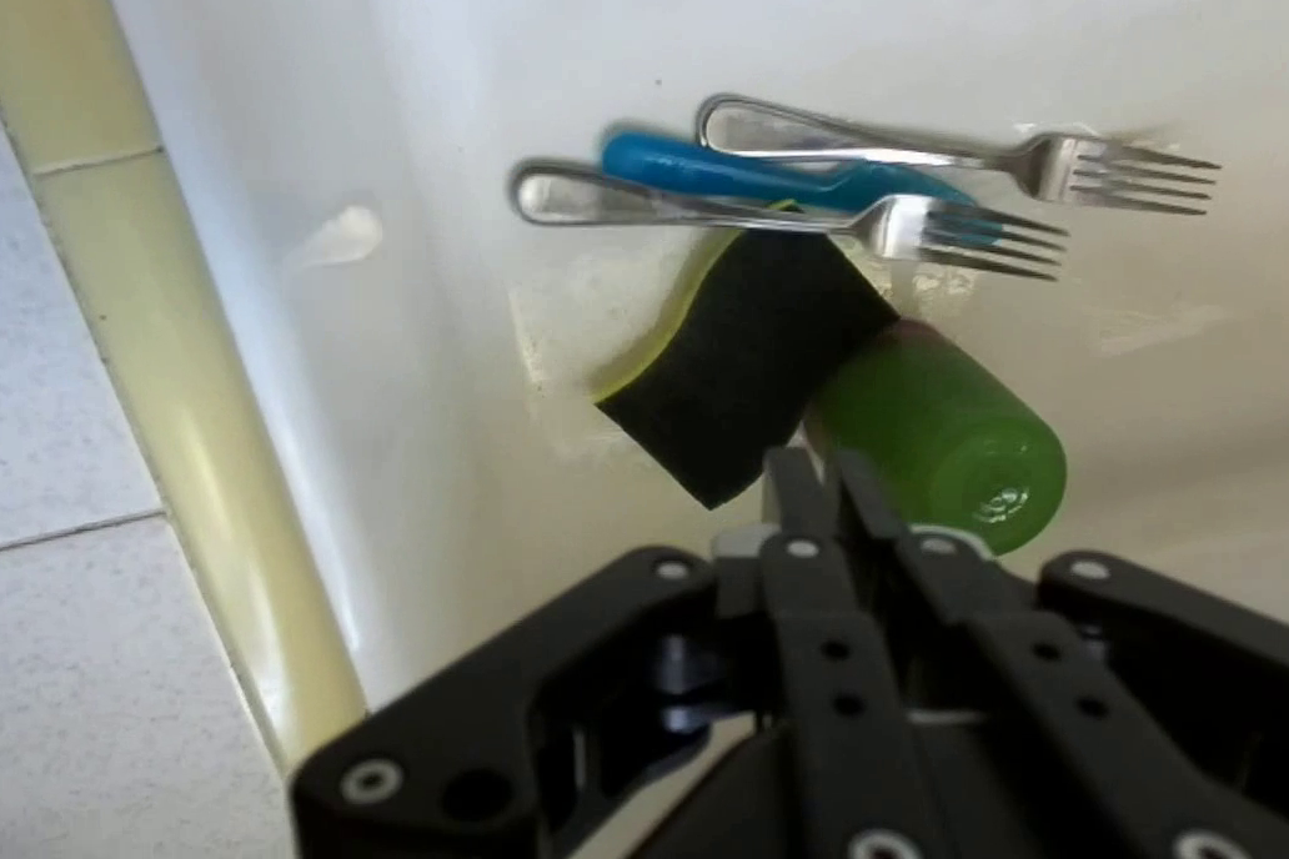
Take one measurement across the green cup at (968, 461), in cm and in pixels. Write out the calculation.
Actual size ≈ 10.4 cm
Edges: (846, 364), (1047, 524)
Apparent size = √((1047 − 846)² + (524 − 364)²) = 257 px
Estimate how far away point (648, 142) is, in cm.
35.7
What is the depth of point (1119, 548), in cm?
45.2
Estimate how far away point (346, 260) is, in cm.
26.6
